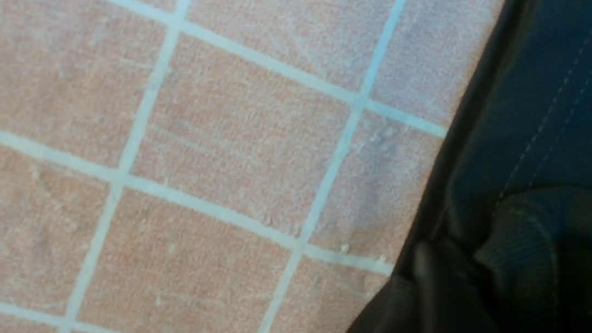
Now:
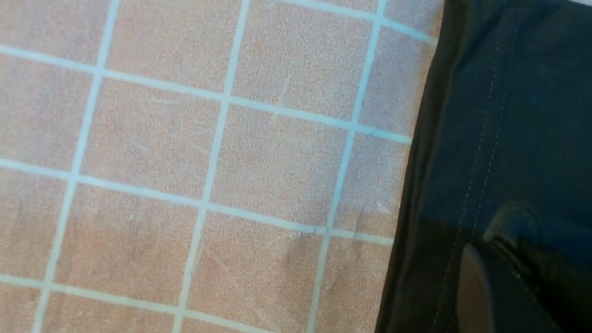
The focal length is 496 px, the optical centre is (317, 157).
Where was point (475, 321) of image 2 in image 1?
on the gripper
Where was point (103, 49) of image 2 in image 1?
out of view
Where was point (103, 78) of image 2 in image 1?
out of view
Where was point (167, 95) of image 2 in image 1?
out of view
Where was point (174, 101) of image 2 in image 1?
out of view
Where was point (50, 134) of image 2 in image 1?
out of view
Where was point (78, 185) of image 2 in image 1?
out of view
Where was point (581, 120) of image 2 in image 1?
out of view
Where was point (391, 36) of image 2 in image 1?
out of view
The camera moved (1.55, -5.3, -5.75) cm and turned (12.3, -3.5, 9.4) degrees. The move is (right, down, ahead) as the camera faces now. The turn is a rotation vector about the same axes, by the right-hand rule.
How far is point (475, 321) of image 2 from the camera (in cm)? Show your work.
In image 1: it moves with the camera, so can't triangulate
Estimated depth ~ 10.3 cm
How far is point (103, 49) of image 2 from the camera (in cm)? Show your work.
In image 1: out of view, so can't triangulate
Estimated depth ~ 18.2 cm
